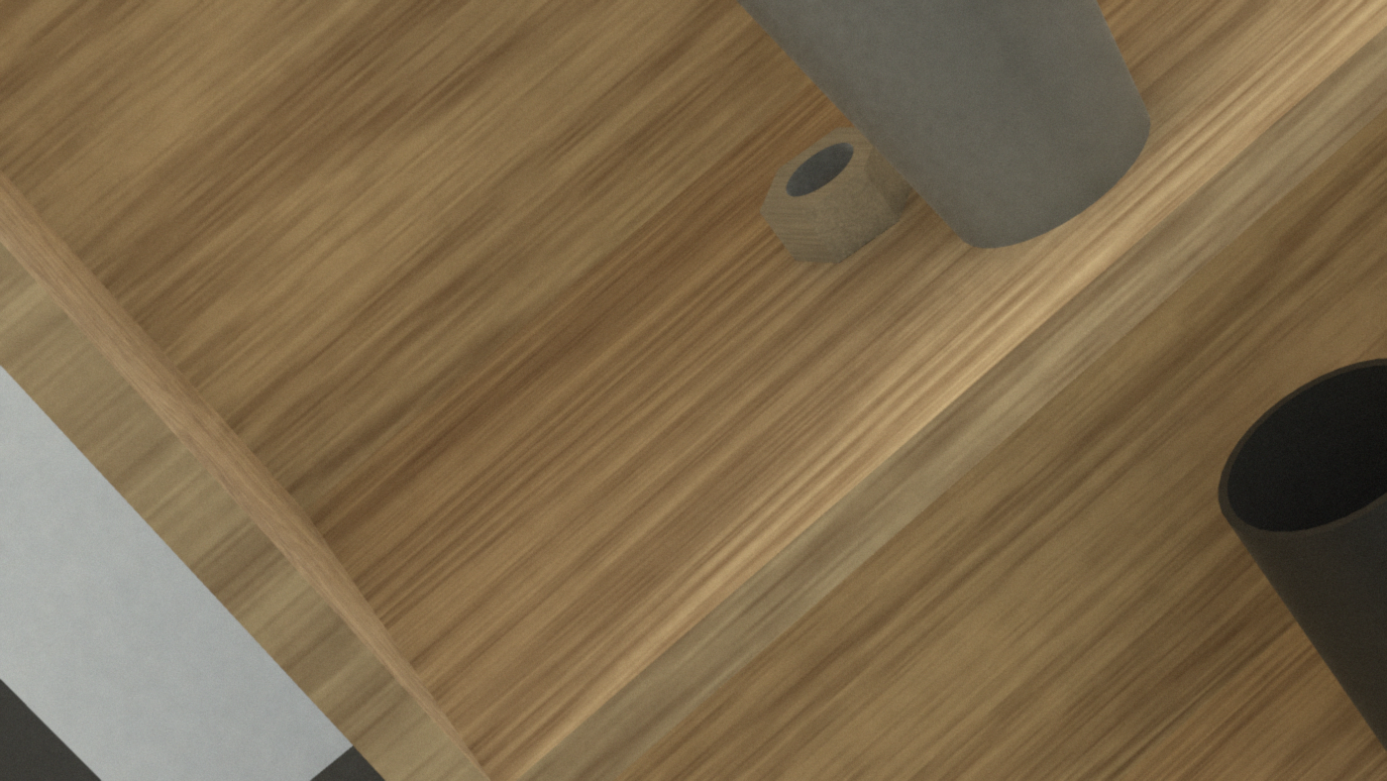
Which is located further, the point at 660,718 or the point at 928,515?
the point at 928,515

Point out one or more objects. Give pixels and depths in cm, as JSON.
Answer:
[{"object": "nut", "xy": [834, 197], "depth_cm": 68.5}]

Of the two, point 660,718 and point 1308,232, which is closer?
point 660,718

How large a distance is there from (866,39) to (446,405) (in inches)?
8.27

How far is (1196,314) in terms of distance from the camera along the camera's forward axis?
0.856 metres

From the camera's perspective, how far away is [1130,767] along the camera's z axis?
89.4cm

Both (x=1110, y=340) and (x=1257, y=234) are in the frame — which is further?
(x=1257, y=234)

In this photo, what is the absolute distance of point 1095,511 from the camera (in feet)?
2.831

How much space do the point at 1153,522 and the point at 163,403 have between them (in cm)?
38.1

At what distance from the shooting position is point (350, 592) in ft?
2.208

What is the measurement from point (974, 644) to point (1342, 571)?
0.458 ft

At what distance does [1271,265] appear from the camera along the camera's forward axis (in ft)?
2.823

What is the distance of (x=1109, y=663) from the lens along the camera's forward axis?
2.887 ft

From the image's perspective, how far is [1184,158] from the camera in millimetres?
630

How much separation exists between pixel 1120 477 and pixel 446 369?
221 millimetres

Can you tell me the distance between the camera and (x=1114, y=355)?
850mm

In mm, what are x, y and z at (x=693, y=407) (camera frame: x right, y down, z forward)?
(0, 4, 681)

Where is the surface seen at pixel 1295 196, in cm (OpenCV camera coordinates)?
(18.5, -6.0, 85.7)
